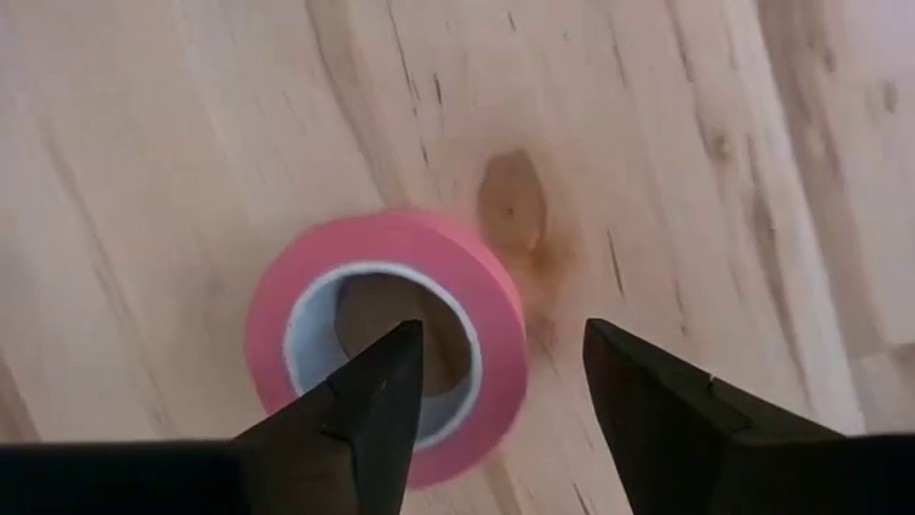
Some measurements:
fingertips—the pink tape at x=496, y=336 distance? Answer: 0.4 inches
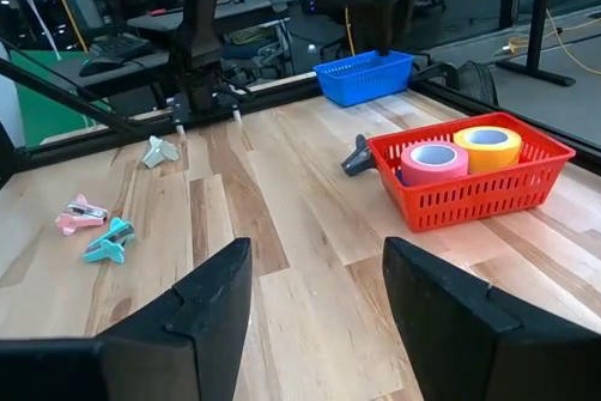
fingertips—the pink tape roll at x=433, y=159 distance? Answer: 11.7 inches
